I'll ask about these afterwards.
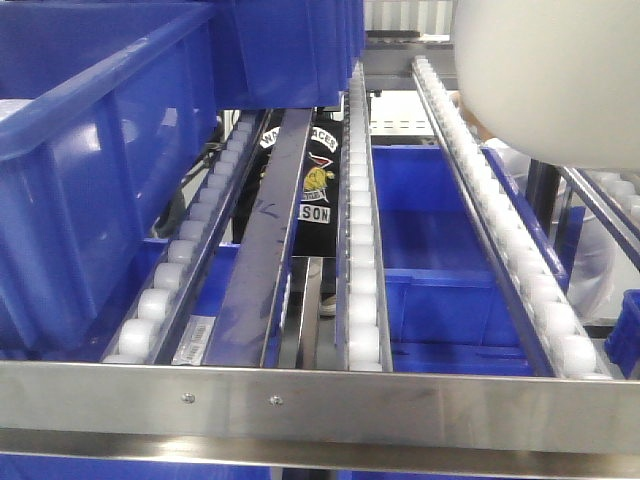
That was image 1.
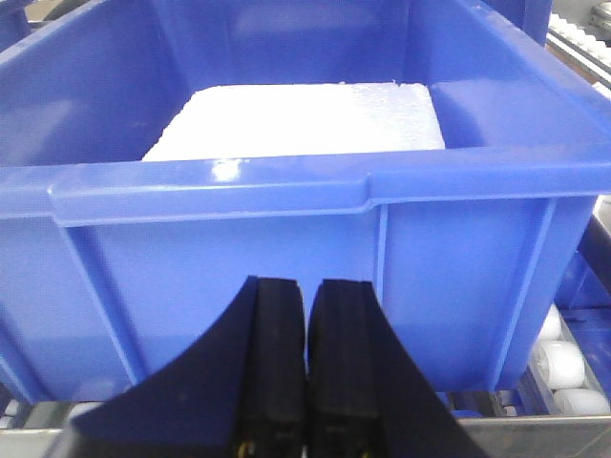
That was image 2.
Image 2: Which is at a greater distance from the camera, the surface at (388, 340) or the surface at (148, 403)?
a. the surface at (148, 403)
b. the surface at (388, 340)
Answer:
b. the surface at (388, 340)
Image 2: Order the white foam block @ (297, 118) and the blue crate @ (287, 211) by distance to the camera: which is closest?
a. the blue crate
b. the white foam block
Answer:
a. the blue crate
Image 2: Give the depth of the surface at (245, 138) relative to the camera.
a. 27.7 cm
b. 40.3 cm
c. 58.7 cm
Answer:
b. 40.3 cm
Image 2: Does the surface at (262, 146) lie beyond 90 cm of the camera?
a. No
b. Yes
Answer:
a. No
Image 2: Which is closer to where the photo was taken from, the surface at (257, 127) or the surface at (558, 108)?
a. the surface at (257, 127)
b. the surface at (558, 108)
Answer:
b. the surface at (558, 108)
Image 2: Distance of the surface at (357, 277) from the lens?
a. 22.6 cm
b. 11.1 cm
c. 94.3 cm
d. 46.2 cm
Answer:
a. 22.6 cm
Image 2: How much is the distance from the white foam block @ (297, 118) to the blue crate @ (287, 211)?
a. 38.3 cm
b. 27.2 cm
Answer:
b. 27.2 cm
